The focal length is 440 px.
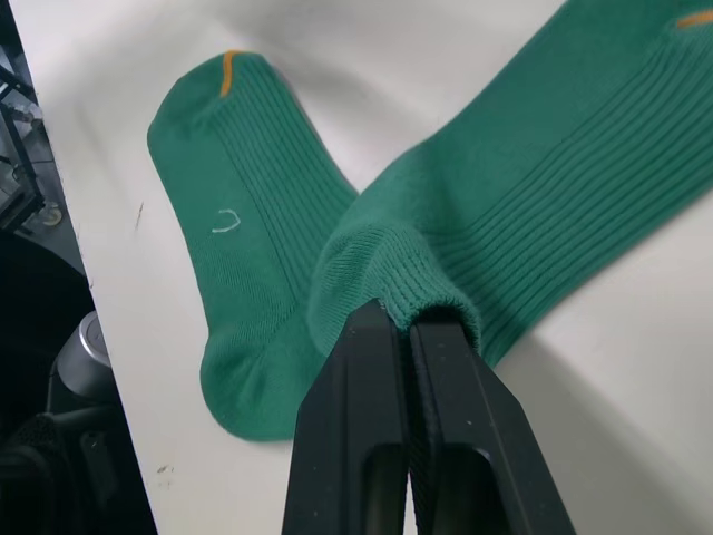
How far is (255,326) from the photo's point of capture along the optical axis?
0.534 feet

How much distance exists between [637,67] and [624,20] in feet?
0.072

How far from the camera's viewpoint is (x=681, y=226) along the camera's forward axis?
12.2cm

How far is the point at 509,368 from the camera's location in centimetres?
12.6

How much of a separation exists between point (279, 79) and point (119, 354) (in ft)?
0.488

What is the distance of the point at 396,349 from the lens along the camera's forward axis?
0.233 ft

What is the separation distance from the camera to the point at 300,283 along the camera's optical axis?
163 mm

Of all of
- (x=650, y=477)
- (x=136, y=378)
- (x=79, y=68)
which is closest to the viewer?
(x=650, y=477)

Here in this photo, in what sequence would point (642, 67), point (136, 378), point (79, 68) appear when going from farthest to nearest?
point (79, 68), point (136, 378), point (642, 67)

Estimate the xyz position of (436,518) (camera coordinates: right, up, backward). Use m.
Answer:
(0.012, -0.036, -0.062)

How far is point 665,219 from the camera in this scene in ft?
0.397

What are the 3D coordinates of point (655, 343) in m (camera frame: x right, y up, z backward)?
(0.081, -0.020, -0.115)

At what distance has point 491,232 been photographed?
138 millimetres

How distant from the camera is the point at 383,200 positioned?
142 millimetres

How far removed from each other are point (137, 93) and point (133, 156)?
0.054m

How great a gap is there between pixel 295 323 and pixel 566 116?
0.117 m

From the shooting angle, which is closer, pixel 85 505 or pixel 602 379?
pixel 602 379

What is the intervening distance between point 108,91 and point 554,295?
0.302 m

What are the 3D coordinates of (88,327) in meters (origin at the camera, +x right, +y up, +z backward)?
(-0.219, -0.049, -0.360)

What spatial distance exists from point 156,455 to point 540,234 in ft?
0.519

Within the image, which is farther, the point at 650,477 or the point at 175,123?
the point at 175,123

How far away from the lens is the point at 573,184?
13.4 centimetres

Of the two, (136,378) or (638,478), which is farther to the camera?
(136,378)
